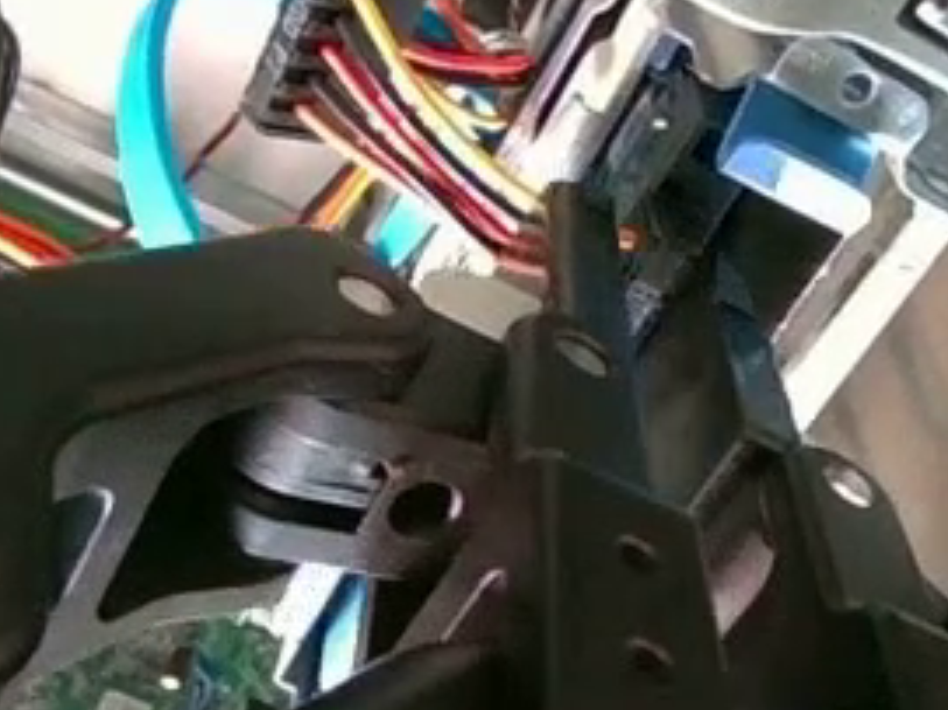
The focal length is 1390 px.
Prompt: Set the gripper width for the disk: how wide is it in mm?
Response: 10 millimetres

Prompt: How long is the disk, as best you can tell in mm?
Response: 16 millimetres

